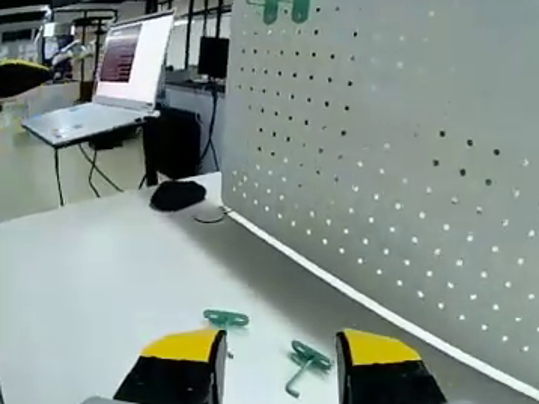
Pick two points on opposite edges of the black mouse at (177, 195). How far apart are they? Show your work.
Actual size ≈ 9.4 cm
Edges: (152, 195), (205, 195)
Size in the image = 205 - 152 = 53 px
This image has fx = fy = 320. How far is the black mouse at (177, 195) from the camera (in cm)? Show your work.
Depth = focal length × actual size / size in the image = 320 × 9.4 / 53 = 56.8 cm
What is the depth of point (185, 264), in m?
0.38
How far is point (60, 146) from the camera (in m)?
0.49
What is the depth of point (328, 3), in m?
0.30
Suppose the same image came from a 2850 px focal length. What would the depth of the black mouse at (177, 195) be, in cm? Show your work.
Depth = focal length × actual size / size in the image = 2850 × 9.4 / 53 = 505.5 cm
